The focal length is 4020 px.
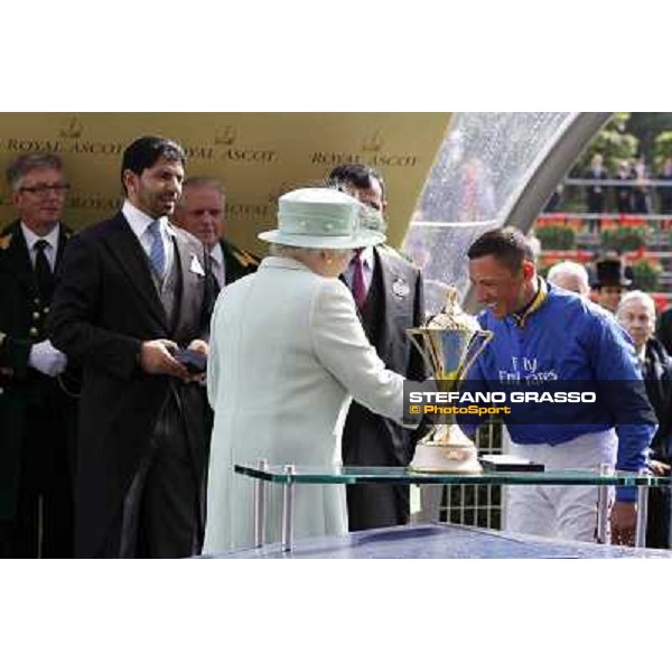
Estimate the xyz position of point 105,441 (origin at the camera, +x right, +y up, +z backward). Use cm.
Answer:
(-76, -35, -1328)

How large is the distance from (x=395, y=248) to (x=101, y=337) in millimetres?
1009

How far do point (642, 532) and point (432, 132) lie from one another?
157 centimetres

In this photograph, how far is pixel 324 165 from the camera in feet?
43.0

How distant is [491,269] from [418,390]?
1.53 ft

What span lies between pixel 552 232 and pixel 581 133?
1.35 feet

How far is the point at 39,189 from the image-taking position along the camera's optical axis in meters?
13.1

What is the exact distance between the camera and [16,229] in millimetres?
13208

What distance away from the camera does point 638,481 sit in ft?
39.9

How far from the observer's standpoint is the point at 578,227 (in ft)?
42.7

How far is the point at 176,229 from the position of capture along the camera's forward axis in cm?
1326

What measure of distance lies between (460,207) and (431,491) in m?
0.94

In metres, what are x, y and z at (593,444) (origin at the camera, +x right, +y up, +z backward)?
(0.84, -0.35, -13.16)

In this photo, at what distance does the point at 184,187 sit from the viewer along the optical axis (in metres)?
13.2

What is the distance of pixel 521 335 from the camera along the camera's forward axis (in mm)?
13139

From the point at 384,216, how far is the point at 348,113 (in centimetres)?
36

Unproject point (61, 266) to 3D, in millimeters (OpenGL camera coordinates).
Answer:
(-904, 230, -13208)

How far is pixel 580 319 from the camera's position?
43.2 ft
